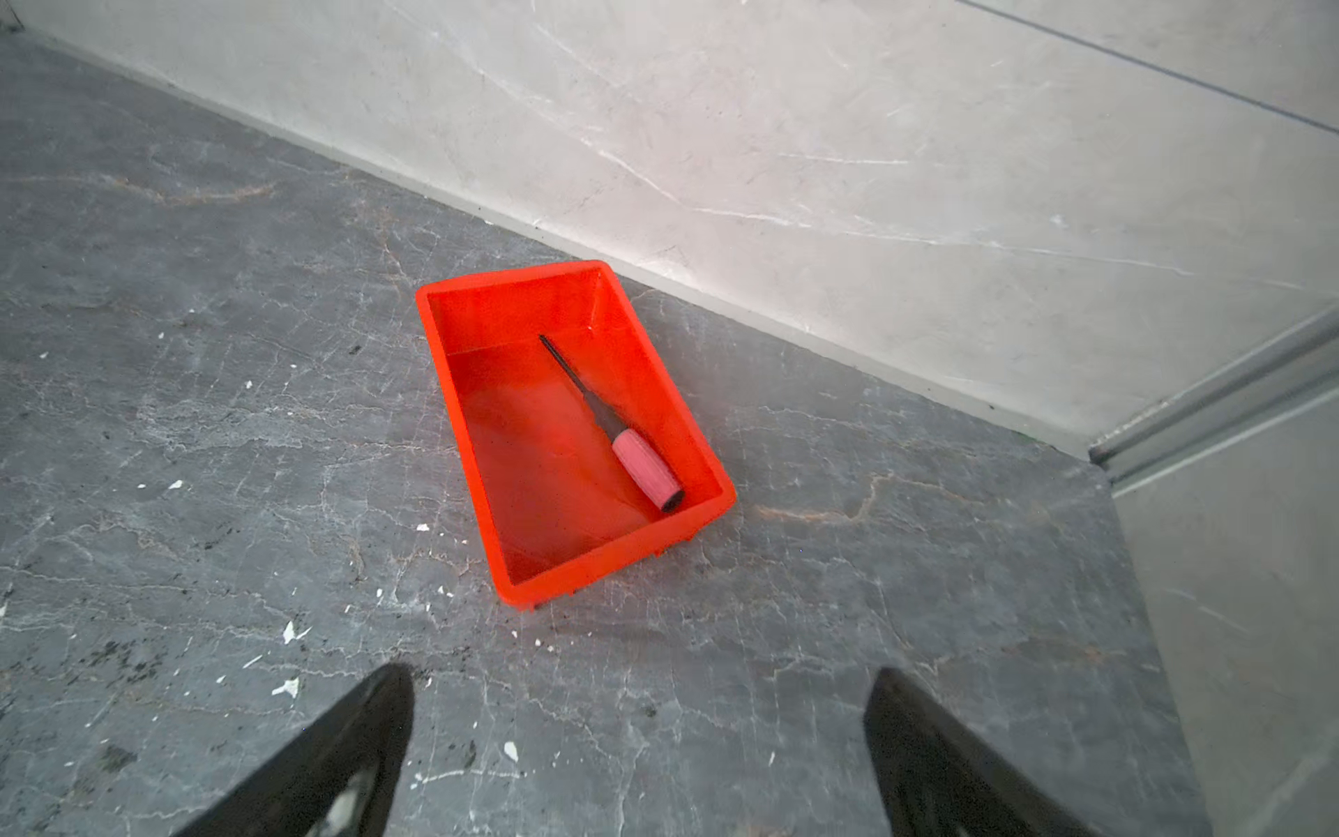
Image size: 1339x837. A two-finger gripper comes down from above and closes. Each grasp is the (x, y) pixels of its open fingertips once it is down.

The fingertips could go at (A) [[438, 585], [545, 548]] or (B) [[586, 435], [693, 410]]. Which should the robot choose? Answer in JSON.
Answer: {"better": "B", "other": "off_balance"}

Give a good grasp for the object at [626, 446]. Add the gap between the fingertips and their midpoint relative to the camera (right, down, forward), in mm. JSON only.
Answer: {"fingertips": [[580, 444], [690, 398]], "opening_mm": 82, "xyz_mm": [-7, 3, 300]}

